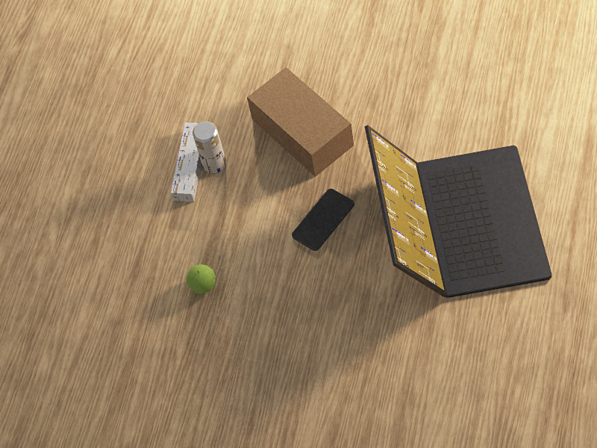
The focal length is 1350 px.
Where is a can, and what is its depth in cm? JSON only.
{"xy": [209, 147], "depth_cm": 287.7}
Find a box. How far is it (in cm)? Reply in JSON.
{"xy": [186, 167], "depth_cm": 294.7}
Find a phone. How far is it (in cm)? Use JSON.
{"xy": [322, 219], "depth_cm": 287.5}
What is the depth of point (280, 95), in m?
2.949
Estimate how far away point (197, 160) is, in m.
2.954
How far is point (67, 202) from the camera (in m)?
2.974
